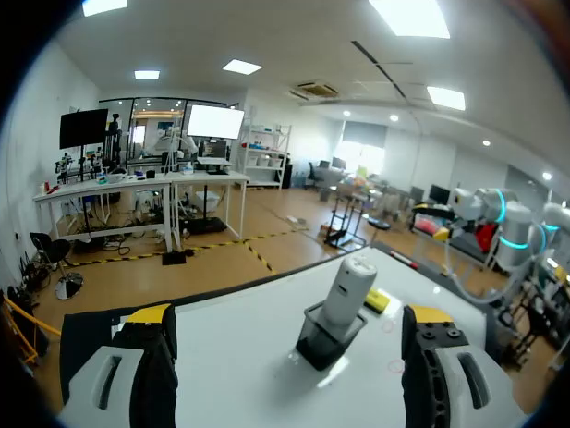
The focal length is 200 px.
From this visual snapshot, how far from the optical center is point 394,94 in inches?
106.80

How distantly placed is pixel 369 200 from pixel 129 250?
272.2 cm

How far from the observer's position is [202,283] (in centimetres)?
144.4

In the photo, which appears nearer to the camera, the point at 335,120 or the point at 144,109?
the point at 144,109

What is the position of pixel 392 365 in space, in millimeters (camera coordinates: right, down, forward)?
(202, 287, 246)

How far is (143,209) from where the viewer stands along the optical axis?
2.454 metres

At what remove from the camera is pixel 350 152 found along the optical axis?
529.5 centimetres

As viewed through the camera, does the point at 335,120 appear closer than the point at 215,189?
No

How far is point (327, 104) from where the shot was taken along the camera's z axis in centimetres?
436.2

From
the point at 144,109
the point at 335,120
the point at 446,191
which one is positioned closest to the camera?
the point at 446,191

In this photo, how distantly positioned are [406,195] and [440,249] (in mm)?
1658

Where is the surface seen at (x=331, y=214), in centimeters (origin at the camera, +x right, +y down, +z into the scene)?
(92.7, -0.3, 386.4)

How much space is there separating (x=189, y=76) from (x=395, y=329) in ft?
16.689

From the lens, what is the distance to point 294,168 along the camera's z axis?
569.6 cm

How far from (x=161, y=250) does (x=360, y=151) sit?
17.248ft

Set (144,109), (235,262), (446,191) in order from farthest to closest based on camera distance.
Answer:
(144,109)
(446,191)
(235,262)

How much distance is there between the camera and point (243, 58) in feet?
8.132

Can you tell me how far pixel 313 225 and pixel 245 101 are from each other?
11.585 feet

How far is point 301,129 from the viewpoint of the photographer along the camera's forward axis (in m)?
5.329

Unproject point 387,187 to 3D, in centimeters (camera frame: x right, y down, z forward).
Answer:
(247.5, -67.6, 426.1)

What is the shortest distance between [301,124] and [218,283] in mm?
5025

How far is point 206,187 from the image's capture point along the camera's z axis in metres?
2.265

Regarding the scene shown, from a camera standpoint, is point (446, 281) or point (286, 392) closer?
point (286, 392)
